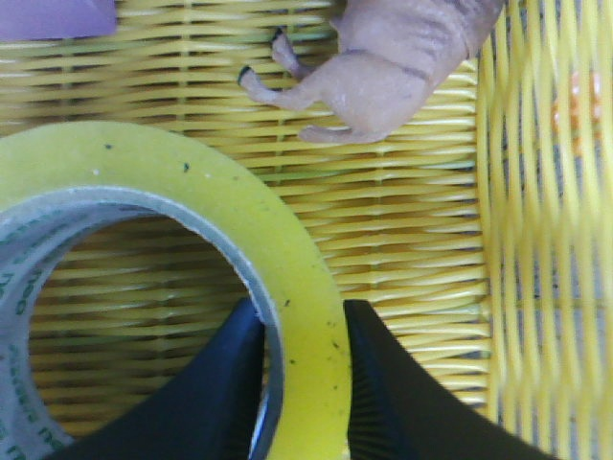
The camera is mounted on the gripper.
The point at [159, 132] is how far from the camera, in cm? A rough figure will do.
10 centimeters
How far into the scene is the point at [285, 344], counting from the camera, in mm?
96 millimeters
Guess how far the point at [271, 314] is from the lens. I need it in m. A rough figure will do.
0.10 meters
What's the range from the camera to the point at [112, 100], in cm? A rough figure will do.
16 centimeters
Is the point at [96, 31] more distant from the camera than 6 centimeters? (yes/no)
Yes
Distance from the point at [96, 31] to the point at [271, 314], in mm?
113 millimeters
